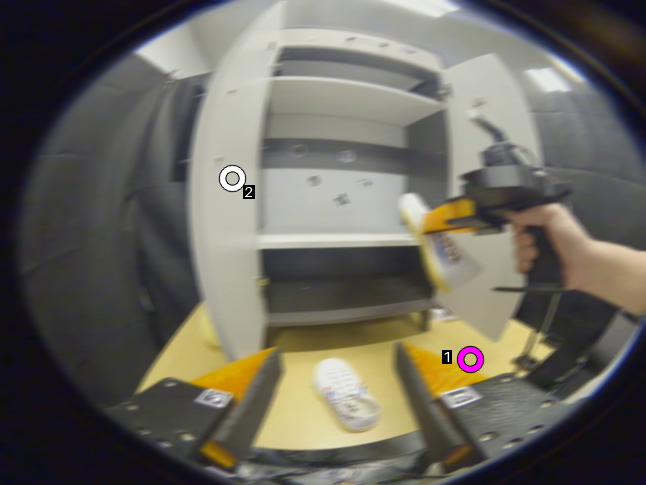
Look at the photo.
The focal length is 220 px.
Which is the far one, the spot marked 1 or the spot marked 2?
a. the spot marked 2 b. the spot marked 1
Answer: b
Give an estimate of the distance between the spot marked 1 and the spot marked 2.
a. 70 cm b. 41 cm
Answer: a
